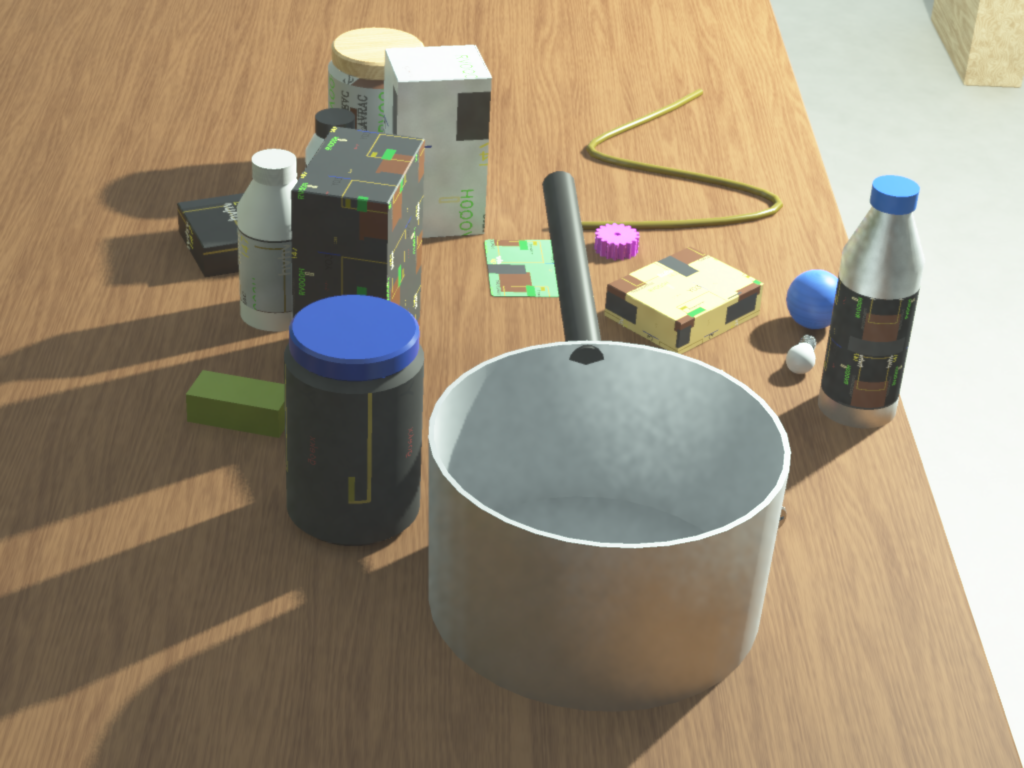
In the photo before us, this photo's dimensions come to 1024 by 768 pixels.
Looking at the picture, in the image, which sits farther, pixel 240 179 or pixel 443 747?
pixel 240 179

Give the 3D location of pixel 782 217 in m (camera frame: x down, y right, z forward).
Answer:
(-0.134, 0.218, 1.526)

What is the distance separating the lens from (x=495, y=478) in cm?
115.5

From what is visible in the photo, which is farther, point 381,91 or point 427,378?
point 381,91

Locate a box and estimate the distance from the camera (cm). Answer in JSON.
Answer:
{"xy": [449, 126], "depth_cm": 141.9}

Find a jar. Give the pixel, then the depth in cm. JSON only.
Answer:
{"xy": [353, 419], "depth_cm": 108.4}

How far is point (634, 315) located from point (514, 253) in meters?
0.138

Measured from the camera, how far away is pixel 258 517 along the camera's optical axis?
1160 millimetres

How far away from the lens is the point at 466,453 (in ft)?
3.682

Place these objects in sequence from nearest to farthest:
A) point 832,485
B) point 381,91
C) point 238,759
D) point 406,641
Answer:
point 238,759 → point 406,641 → point 832,485 → point 381,91

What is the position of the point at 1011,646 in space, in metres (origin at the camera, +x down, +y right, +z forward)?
(0.334, 0.635, 2.412)

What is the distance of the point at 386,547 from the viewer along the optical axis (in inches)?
44.94

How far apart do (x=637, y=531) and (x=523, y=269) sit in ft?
1.087

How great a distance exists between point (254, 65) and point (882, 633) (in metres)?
0.885

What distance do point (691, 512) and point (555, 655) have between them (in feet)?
0.619

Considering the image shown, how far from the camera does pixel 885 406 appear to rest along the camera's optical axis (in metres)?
1.270

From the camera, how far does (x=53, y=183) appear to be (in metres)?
1.513

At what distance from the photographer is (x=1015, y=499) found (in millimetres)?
2682

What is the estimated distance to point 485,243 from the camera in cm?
146.3
